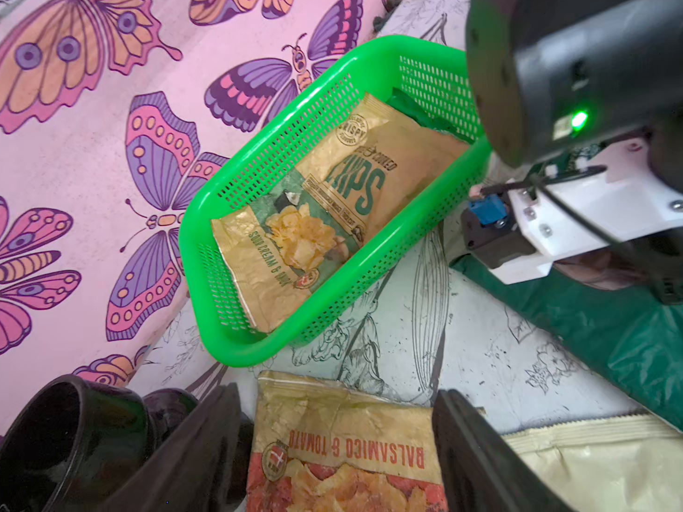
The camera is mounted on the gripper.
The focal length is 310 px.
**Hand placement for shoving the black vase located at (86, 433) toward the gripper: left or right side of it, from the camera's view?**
left

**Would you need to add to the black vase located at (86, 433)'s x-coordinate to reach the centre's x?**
yes

